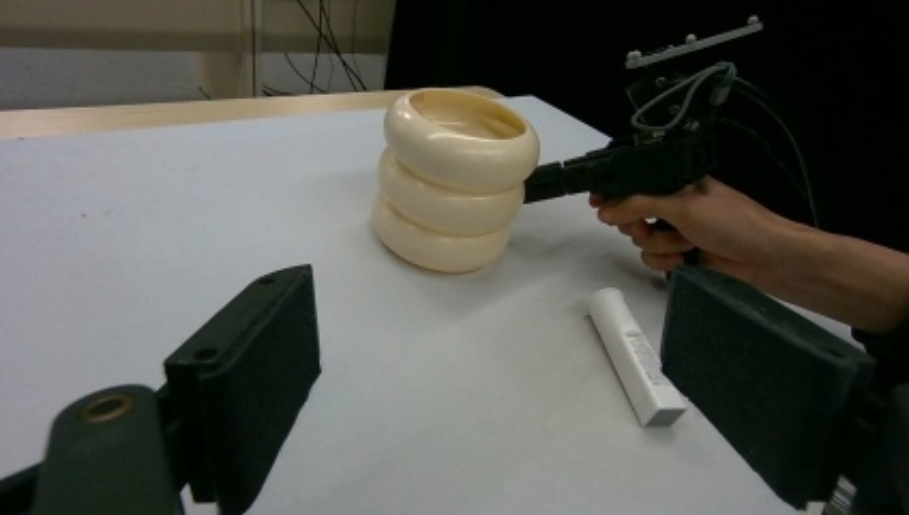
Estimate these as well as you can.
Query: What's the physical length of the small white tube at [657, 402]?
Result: Somewhere around 9.0cm.
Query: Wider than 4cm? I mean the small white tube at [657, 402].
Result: no
